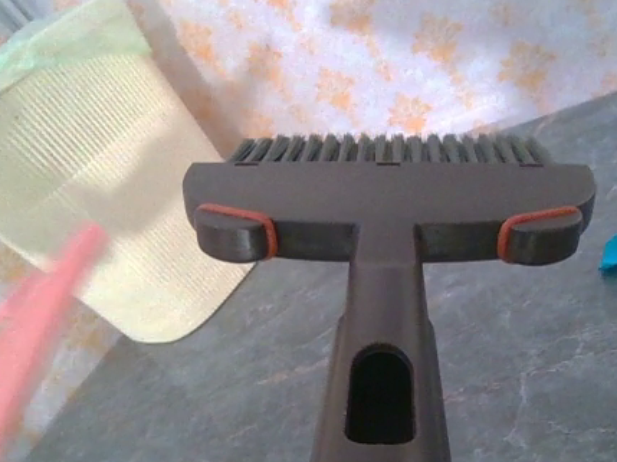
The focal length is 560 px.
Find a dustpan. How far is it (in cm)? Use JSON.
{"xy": [66, 134], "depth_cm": 50.9}
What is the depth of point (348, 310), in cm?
12.5
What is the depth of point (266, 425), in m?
0.425
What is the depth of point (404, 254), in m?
0.147
